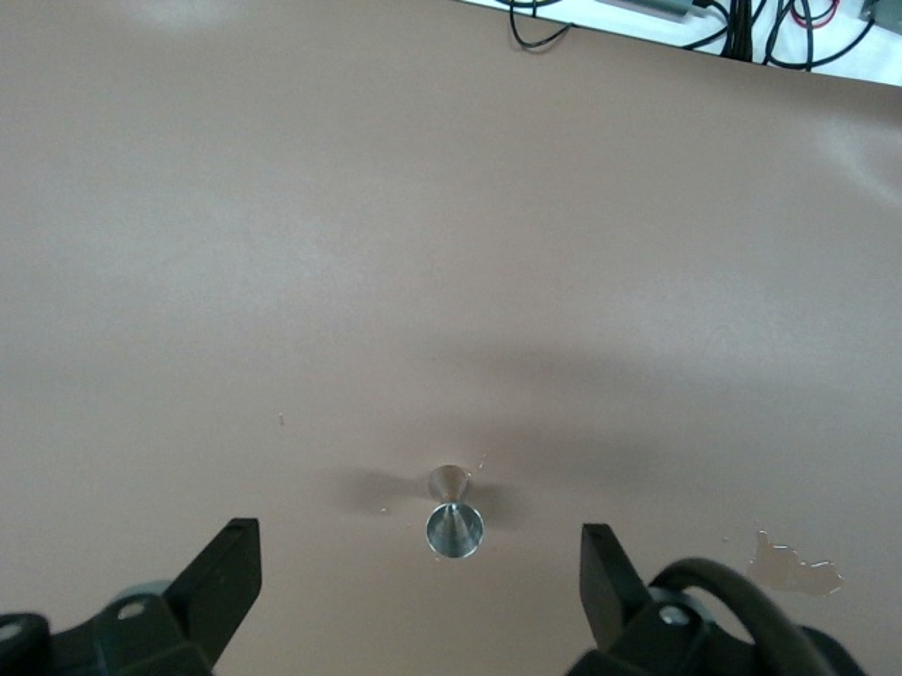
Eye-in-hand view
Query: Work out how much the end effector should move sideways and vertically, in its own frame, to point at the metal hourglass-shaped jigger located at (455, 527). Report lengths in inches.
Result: right: 0.4 inches and down: 4.8 inches
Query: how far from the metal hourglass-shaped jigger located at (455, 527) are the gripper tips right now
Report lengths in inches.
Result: roughly 12.6 inches
